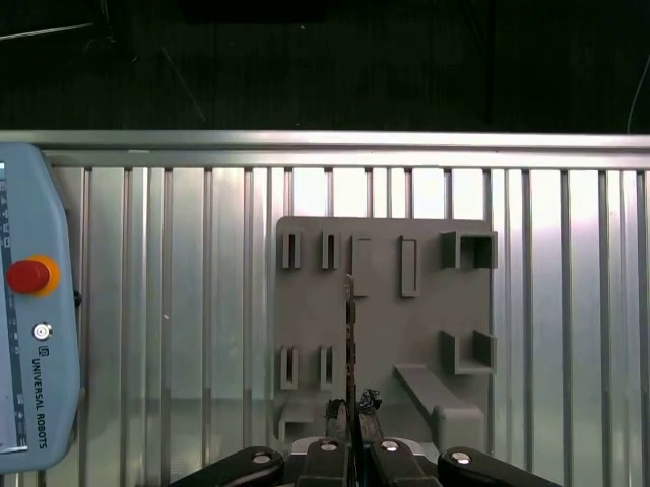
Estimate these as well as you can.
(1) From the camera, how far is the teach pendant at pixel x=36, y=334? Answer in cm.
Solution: That's 35.3 centimeters.
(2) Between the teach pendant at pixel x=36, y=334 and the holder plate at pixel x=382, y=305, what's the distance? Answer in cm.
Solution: 31.5 centimeters or so.
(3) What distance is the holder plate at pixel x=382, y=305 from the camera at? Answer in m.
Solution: The camera is 0.390 meters from the holder plate at pixel x=382, y=305.
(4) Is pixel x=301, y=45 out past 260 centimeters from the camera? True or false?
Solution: false
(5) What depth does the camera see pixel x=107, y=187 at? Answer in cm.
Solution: 39.2 centimeters, roughly.
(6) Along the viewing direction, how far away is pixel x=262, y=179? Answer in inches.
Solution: Close to 15.7 inches.
